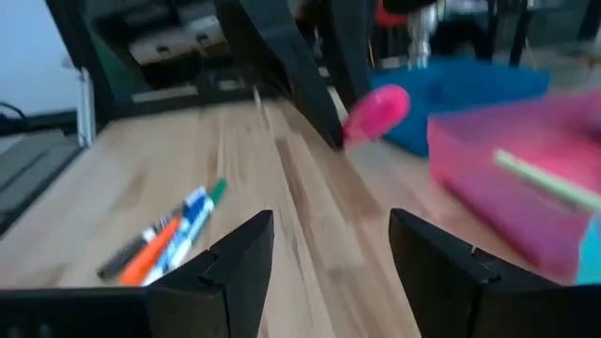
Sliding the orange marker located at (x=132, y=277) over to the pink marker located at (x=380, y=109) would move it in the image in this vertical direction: up.
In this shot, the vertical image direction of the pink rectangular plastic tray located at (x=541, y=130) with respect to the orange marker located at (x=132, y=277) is up.
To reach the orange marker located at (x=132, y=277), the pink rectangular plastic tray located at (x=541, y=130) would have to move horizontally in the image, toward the left.
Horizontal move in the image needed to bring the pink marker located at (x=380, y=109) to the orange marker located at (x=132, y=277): left.
